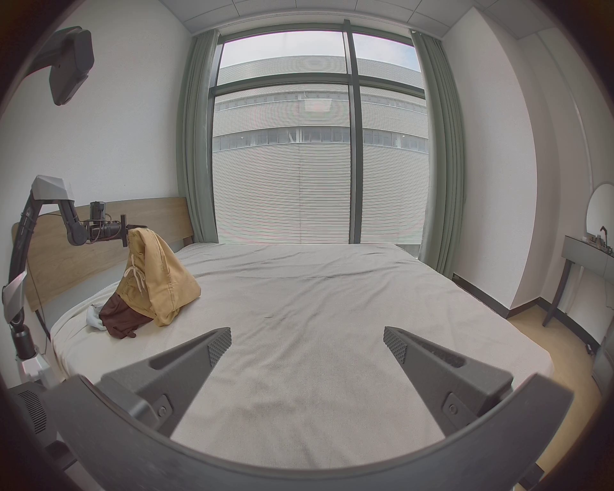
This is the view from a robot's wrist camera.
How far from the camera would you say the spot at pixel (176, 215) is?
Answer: 1.26 m
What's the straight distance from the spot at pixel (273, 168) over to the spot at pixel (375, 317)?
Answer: 1.47 m
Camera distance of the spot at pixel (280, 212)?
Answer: 1.57 m
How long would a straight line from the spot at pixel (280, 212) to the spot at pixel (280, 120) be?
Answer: 0.91 m
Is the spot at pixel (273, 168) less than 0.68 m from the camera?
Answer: nope
